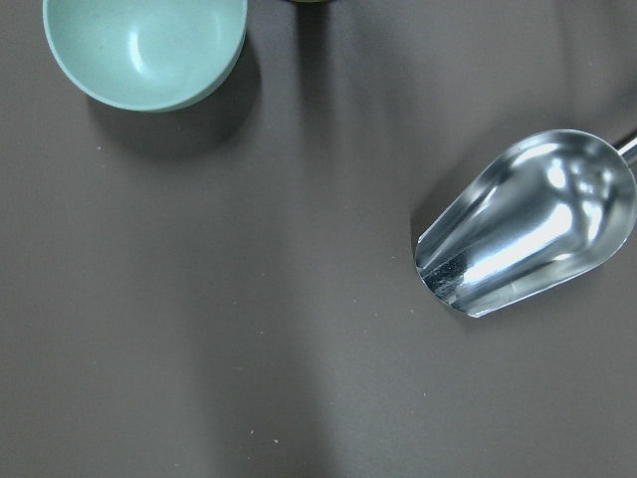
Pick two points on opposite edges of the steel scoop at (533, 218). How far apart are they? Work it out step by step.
Real size ≈ 9.6 cm
Edge pixels: (504, 152), (562, 282)
Apparent size = √((562 − 504)² + (282 − 152)²) = 142 px
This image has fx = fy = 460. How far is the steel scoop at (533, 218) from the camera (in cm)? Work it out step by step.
Depth = focal length × real size / apparent size = 460 × 9.6 / 142 = 31.1 cm
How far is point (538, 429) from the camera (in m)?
0.339
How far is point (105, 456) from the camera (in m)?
0.352
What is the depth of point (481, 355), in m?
0.340
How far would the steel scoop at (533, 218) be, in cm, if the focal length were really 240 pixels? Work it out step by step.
Depth = focal length × real size / apparent size = 240 × 9.6 / 142 = 16.2 cm
